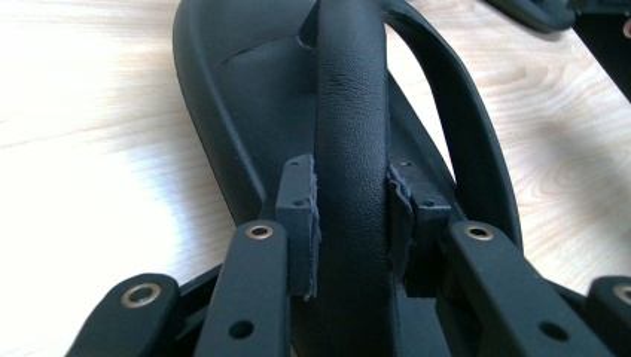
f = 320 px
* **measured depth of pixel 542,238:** 10.2 in
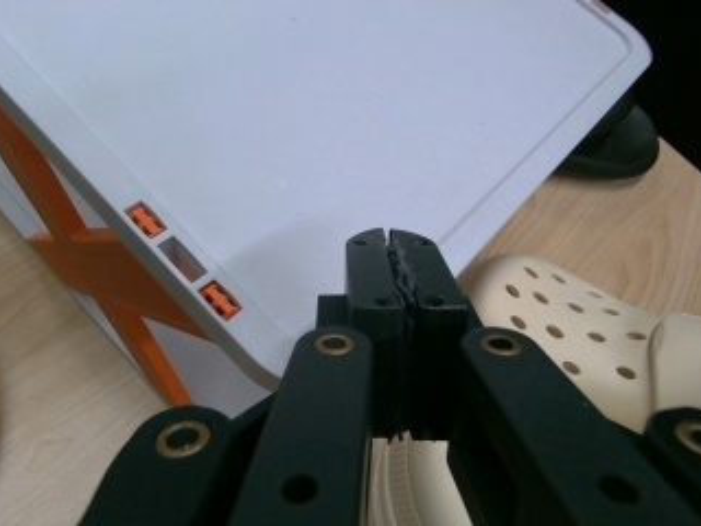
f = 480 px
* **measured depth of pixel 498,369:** 2.7 in
